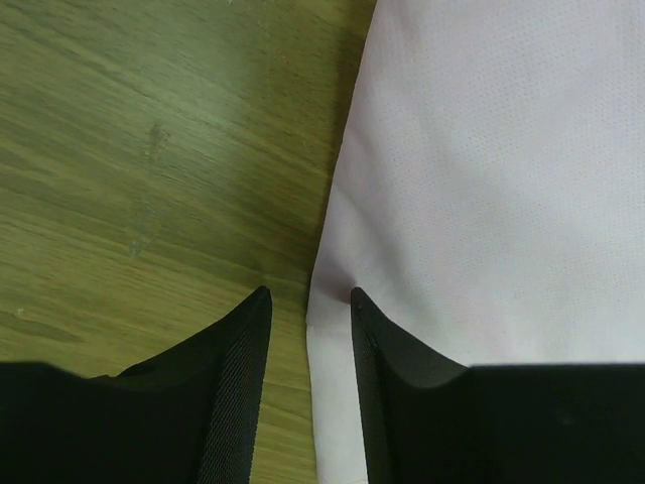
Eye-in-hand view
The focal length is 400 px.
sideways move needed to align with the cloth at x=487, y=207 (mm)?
right: 64mm

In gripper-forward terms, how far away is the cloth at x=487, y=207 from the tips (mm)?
approx. 19mm

